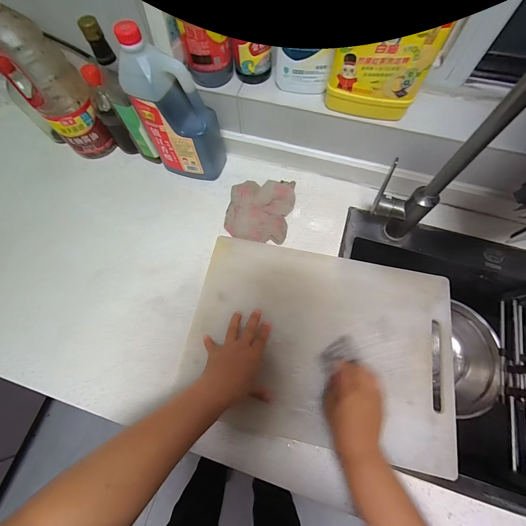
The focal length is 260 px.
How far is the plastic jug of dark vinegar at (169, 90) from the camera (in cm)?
49.1
